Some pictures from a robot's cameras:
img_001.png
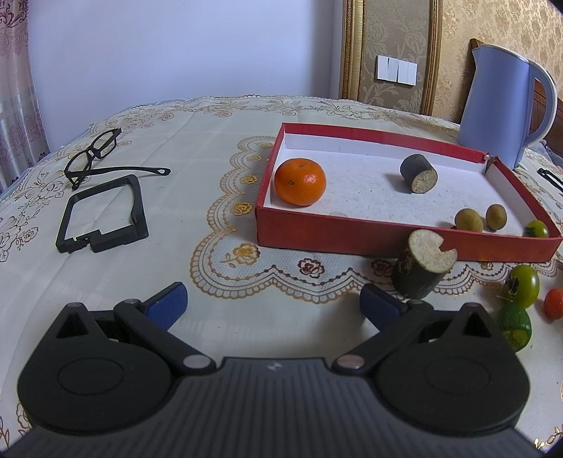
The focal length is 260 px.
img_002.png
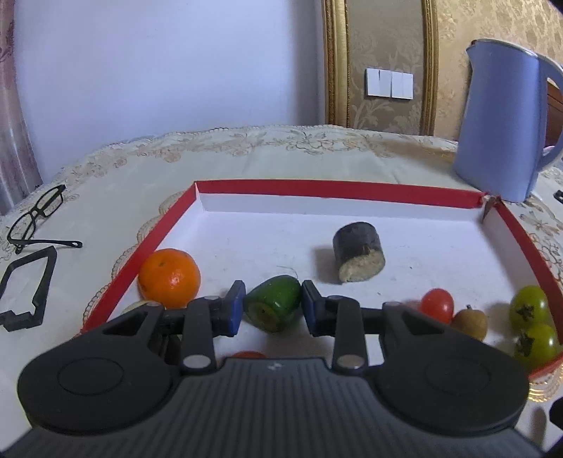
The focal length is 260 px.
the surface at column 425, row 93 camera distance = 69.5 centimeters
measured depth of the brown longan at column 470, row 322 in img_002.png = 11.3 centimeters
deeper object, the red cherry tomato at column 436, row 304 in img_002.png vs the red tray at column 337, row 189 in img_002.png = The red tray
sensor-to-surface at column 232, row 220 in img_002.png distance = 24.6 centimeters
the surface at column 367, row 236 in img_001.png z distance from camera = 16.4 centimeters
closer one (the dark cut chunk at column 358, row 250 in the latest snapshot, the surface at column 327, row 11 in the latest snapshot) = The dark cut chunk at column 358, row 250 in the latest snapshot
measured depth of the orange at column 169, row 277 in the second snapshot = 15.0 centimeters
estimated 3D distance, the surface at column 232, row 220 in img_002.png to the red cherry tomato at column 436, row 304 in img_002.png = 18.7 centimeters
